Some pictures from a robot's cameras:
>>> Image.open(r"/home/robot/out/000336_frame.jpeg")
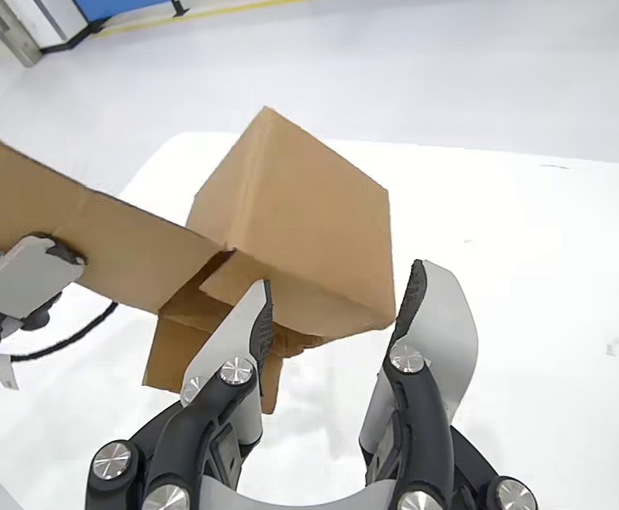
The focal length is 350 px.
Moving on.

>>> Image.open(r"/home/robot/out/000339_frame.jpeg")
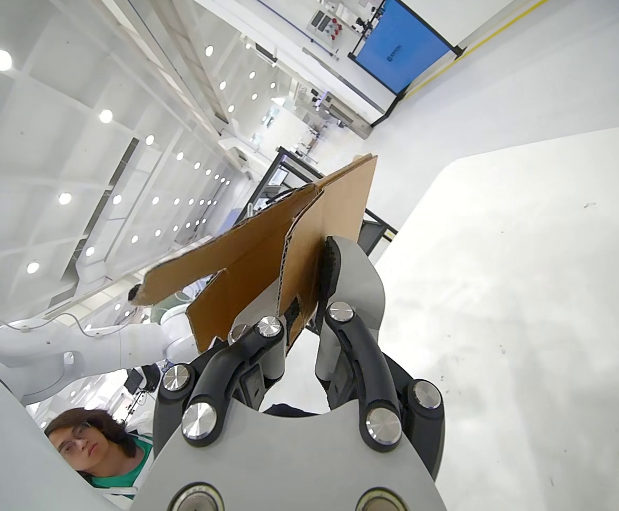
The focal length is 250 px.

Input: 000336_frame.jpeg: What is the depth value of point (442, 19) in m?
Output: 1.97
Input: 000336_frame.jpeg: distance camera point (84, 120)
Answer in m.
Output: 2.46
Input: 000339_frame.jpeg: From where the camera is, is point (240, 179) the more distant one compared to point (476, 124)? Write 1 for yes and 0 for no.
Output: 1
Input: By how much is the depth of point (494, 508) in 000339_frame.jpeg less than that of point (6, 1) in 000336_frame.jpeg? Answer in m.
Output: 2.86
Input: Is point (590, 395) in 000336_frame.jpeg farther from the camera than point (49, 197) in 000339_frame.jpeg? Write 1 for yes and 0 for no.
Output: 0
